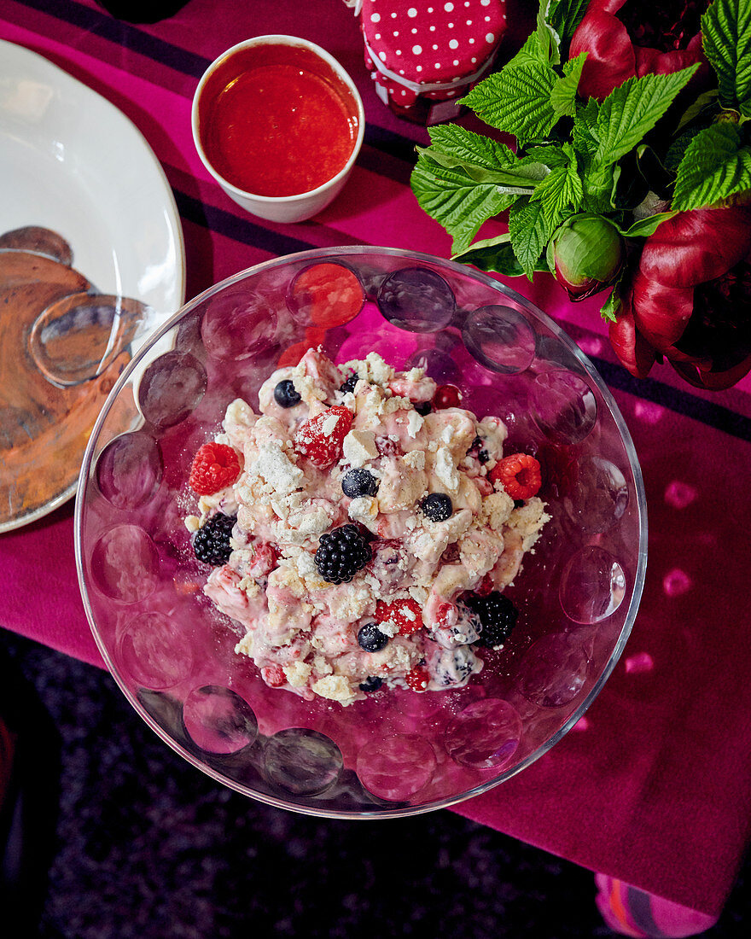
> depth of the trifle dessert
[mm] Digits only.
458
> I need the width of the blackberry at column 341, row 554. [mm] Digits only.
22
> How much is the width of the glass trifle bowl in mm? Digits only.
271
> depth from camera for the blackberry at column 341, row 554
[mm] Digits only.
433
> What's the actual width across the raspberry at column 324, row 435 in mm? Digits only.
21
> Please report the distance between the lens and the glass trifle bowl. [mm] Digits only.
492
> Any idea how wide the trifle dessert is in mm? Digits only.
165
